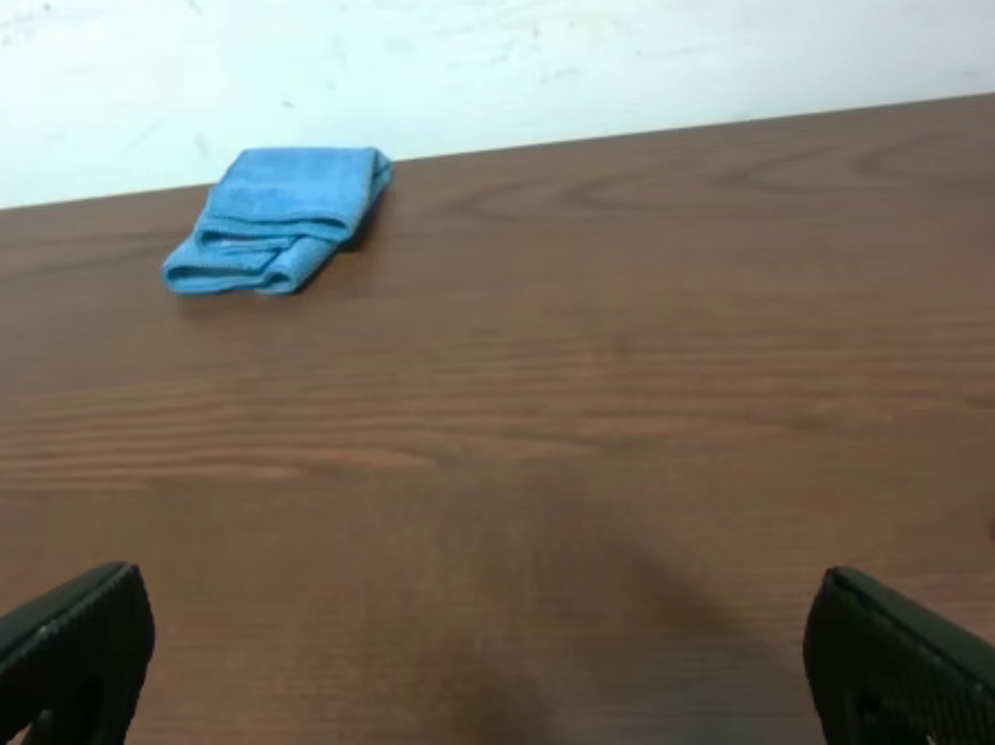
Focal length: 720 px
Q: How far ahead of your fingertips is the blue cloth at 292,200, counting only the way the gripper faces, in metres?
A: ~0.411 metres
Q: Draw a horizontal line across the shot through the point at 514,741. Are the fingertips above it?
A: yes
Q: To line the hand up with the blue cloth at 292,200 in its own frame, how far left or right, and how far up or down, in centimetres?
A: 12.2 centimetres to the left, then 5.2 centimetres down
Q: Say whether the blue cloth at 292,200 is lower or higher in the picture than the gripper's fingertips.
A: higher
